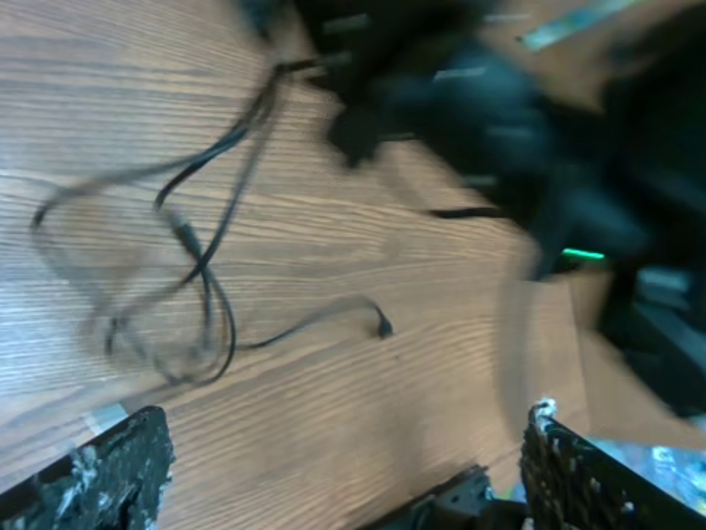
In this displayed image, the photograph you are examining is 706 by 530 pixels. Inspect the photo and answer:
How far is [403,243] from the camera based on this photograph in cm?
64.0

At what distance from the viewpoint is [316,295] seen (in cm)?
52.7

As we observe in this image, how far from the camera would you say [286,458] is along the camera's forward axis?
1.551ft

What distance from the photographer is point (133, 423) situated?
0.272ft

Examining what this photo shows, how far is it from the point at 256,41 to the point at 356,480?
49.6 cm

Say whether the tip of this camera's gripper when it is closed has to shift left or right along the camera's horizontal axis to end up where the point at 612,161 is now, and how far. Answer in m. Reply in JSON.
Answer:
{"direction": "right", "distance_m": 0.096}

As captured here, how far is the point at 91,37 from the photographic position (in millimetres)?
401

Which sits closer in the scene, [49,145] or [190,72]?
[49,145]

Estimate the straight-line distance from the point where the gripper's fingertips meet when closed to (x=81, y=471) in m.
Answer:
0.047

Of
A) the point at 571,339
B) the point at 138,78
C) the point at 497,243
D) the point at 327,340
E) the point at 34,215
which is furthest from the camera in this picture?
the point at 571,339

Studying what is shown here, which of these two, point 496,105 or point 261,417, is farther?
point 261,417

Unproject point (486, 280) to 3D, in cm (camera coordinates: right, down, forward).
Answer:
(21.3, 2.5, 76.5)

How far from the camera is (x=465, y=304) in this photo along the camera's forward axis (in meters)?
0.717

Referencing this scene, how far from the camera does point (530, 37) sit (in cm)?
99.4

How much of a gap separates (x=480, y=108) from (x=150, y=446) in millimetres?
164

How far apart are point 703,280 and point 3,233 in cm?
41.9

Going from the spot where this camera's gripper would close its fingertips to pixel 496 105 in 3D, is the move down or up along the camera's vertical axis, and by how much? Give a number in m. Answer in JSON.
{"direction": "up", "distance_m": 0.097}

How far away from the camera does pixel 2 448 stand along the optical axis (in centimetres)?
32.4

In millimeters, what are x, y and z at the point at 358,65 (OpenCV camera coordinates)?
(2, -78, 188)

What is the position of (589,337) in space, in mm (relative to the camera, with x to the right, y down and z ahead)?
(474, 146, 956)

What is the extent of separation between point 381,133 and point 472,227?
1.939 feet

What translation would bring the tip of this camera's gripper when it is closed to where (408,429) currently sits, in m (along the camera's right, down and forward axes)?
(0.070, 0.171, 0.502)

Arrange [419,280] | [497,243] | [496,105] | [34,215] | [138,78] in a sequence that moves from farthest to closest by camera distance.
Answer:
[497,243]
[419,280]
[138,78]
[34,215]
[496,105]

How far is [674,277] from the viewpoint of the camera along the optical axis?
18.5cm

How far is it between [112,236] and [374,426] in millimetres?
350

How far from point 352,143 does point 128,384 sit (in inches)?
11.60

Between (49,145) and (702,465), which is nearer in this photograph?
(49,145)
